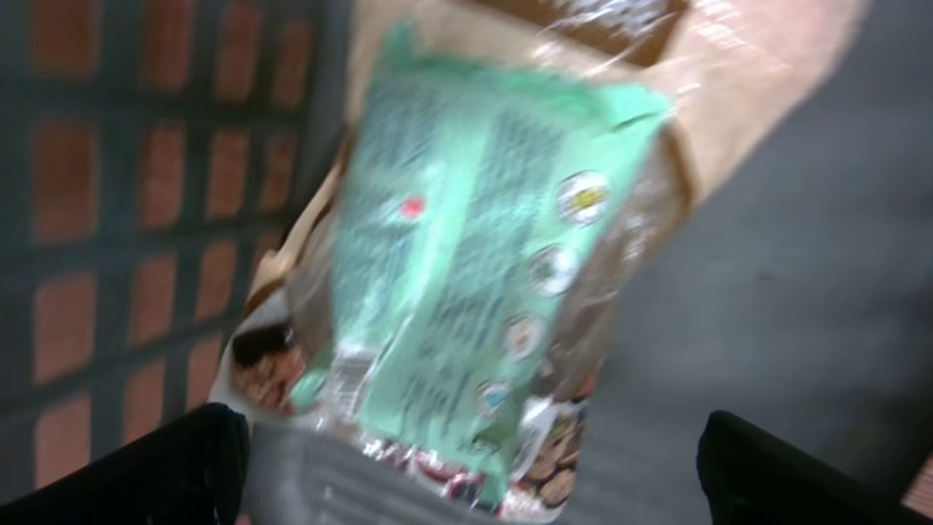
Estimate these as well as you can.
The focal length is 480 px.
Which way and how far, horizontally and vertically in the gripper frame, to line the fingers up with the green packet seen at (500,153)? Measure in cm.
It's 0.9 centimeters to the right and 4.5 centimeters up in the gripper's frame.
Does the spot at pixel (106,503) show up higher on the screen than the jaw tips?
No.
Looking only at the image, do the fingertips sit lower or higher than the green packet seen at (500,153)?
In the image, the fingertips appear lower than the green packet seen at (500,153).
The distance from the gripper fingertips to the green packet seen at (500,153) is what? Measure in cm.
About 6.6 centimeters straight-line.
